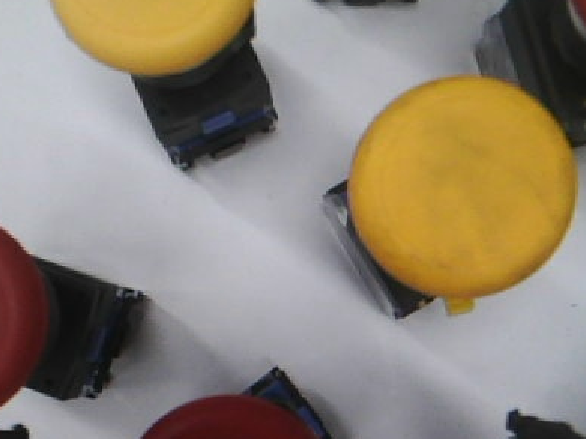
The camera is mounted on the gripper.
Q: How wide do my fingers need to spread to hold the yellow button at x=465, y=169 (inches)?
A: Approximately 1.5 inches
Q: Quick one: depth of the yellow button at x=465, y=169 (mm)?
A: Approximately 124 millimetres
